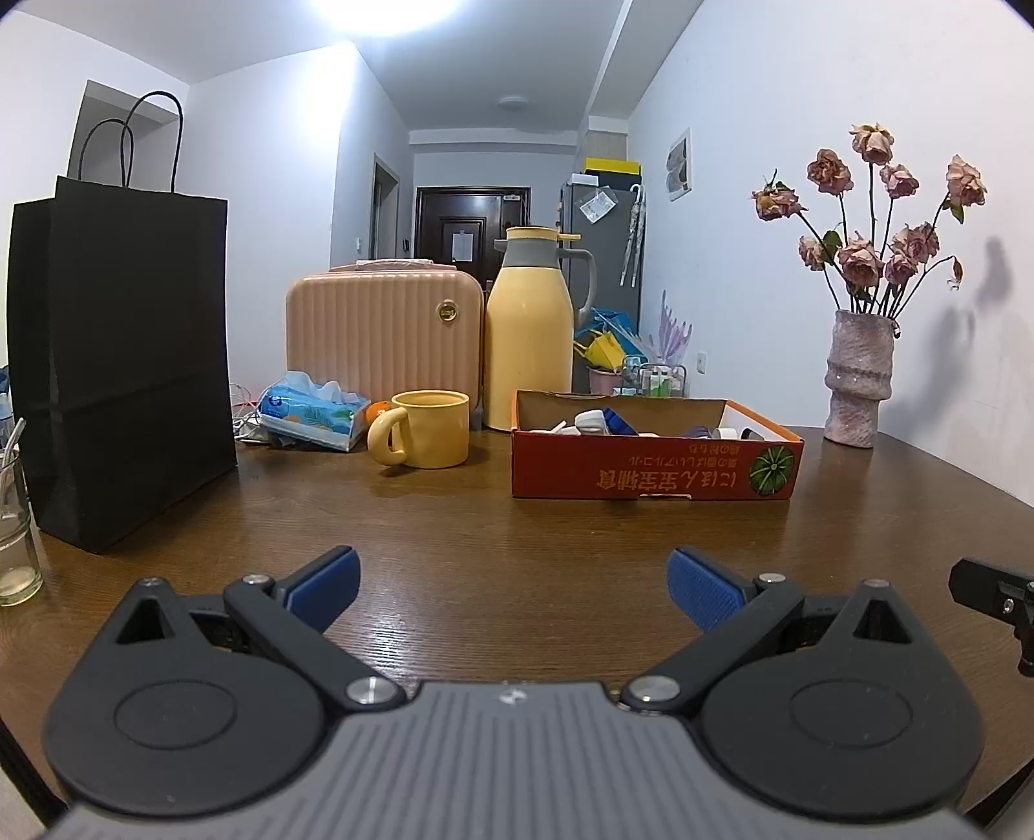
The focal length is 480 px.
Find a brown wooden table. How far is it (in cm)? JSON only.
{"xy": [485, 550], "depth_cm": 38.7}
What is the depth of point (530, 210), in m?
4.614
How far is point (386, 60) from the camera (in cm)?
262.0
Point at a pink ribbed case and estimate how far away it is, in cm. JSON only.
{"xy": [385, 333], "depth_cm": 68.4}
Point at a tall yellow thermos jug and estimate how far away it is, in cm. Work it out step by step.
Position in the image: (530, 330)
Edges: (483, 323), (574, 336)
Size in the image = sqrt((574 - 483)^2 + (336 - 323)^2) = 92 px
True size ≈ 14.0 cm
Depth = focal length * true size / size in the image = 480 * 14.0 / 92 = 73.0 cm
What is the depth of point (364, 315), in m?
0.675
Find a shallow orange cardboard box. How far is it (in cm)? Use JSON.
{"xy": [653, 469], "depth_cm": 47.9}
